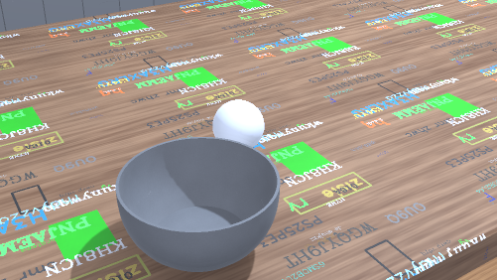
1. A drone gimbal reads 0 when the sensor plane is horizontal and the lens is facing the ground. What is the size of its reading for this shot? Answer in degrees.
59 deg
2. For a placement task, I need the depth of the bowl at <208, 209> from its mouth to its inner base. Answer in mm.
45 millimetres
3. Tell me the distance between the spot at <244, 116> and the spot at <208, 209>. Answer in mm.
88 millimetres
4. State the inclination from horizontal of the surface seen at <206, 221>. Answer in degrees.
0 deg
